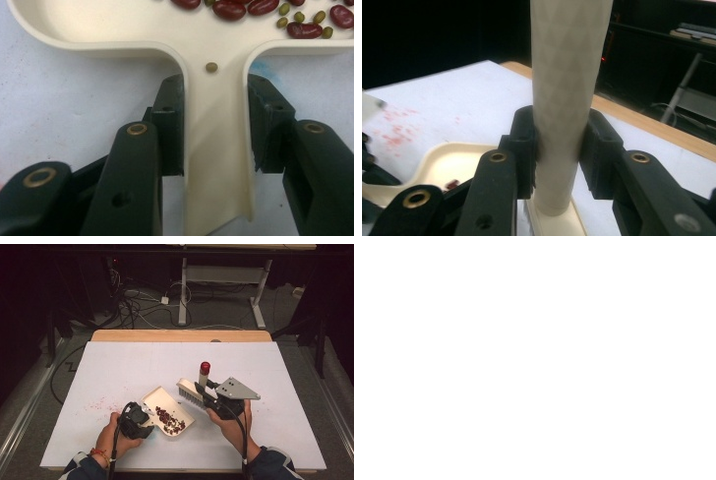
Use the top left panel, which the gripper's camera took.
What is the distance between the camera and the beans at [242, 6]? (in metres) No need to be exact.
0.10 m.
